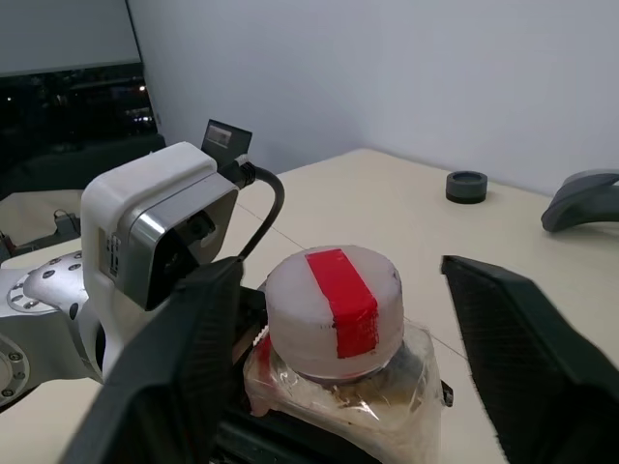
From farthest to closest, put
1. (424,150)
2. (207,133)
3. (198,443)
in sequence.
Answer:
1. (207,133)
2. (424,150)
3. (198,443)

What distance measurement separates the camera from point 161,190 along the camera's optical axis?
11.5 centimetres

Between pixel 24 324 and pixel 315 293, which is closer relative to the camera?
pixel 315 293

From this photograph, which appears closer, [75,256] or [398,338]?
[398,338]

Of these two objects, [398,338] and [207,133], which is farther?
[207,133]

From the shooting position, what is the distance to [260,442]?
11.1 cm

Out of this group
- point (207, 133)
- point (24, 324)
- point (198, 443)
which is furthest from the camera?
point (207, 133)

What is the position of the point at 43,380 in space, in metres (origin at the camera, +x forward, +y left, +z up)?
(0.192, 0.134, -0.077)

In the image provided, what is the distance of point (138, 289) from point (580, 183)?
48.1cm

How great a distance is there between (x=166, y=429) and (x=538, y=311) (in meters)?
0.068

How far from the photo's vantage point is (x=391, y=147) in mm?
778

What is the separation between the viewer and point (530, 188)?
0.584m

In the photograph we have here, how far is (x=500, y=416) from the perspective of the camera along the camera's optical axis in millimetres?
74

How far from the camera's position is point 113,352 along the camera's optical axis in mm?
144

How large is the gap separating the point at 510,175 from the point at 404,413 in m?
0.605

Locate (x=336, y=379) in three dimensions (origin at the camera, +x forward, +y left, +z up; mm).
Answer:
(96, -8, -38)

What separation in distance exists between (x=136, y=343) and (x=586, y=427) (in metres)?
0.076

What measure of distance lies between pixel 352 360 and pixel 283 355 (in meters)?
0.019

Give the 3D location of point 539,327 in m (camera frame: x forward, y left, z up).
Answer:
(0.066, -0.041, -0.017)

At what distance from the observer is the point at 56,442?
298 mm

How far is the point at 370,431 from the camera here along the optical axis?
3.84 inches

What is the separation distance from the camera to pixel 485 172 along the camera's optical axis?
2.082ft

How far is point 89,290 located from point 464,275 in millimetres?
121
